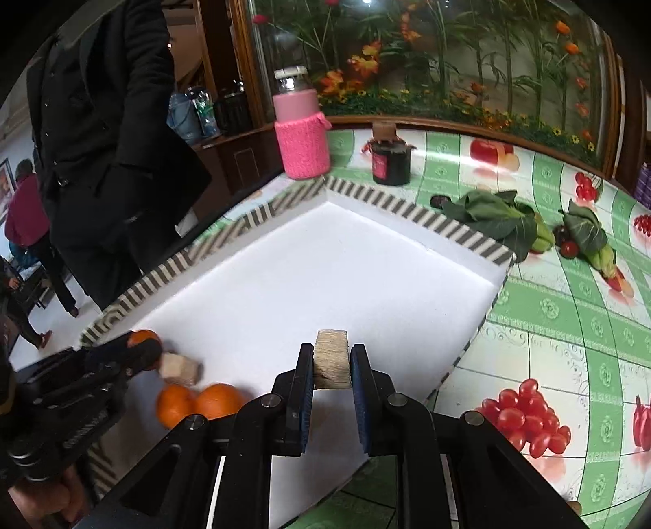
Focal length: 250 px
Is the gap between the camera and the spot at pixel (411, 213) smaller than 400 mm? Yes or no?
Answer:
Yes.
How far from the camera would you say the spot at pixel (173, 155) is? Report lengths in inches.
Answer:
16.7
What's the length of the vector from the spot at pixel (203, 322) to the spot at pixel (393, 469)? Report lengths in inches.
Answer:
7.0
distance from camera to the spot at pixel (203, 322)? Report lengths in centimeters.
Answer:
19.1
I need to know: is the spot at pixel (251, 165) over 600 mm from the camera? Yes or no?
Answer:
Yes.
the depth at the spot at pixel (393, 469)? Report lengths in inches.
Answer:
4.2
